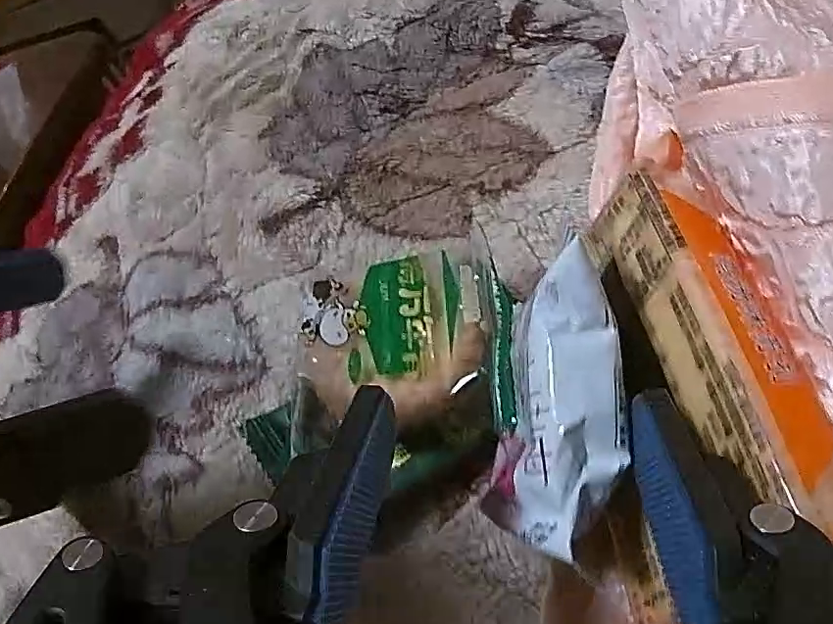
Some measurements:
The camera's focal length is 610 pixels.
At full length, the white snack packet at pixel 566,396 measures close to 0.06 m.
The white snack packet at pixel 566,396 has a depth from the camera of 0.12 m.
